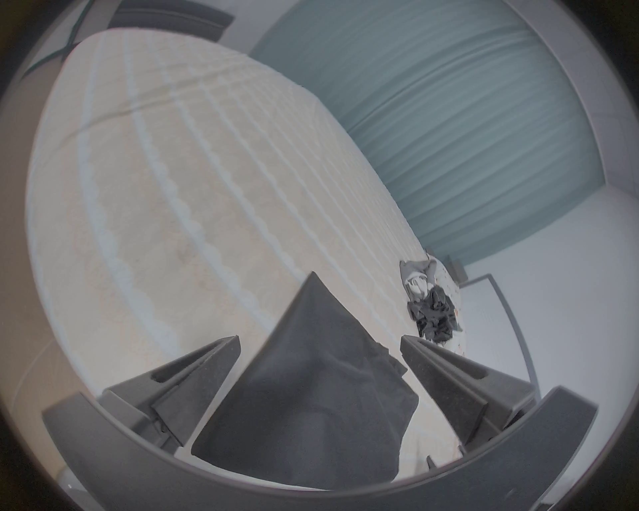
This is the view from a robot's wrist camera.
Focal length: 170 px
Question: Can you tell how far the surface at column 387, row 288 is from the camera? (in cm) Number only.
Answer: 41.1

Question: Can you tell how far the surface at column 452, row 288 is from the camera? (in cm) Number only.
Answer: 105.8

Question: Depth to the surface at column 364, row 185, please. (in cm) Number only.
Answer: 67.7

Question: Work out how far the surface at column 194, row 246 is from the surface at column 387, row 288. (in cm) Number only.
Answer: 40.6

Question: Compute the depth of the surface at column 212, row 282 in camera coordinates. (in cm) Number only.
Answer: 14.1

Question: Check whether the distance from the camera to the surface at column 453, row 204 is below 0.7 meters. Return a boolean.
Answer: false

